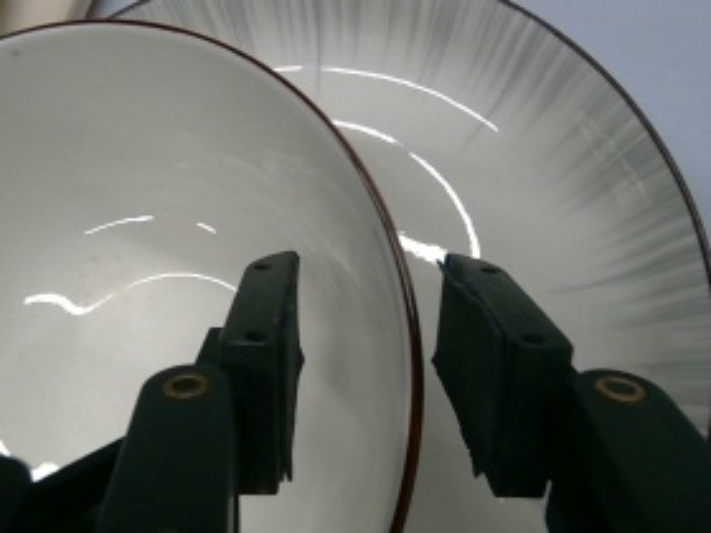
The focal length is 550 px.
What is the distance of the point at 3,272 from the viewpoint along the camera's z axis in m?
0.128

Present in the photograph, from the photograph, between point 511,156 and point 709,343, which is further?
point 511,156

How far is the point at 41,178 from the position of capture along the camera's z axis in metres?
0.119

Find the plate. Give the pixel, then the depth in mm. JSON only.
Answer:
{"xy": [572, 204], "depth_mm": 132}

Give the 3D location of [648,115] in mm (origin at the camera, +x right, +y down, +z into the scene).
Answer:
(81, -42, 159)

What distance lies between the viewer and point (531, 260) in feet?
0.453

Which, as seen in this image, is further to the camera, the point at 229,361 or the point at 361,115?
the point at 361,115

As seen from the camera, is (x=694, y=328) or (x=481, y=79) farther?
(x=481, y=79)

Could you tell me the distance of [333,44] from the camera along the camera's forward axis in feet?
0.503

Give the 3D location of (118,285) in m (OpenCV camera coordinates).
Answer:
(-0.064, 0.005, 0.144)

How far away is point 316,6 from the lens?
0.149 metres

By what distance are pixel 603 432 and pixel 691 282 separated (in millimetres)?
63

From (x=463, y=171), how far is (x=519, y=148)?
0.015 meters

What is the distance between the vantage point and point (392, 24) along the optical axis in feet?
0.480

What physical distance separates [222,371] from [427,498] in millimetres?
84

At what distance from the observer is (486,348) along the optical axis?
7.8 cm

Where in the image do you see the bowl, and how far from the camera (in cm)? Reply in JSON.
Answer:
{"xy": [90, 290], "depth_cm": 14.3}

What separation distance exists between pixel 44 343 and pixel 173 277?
3.8 centimetres

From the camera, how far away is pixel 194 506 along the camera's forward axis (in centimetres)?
5.0
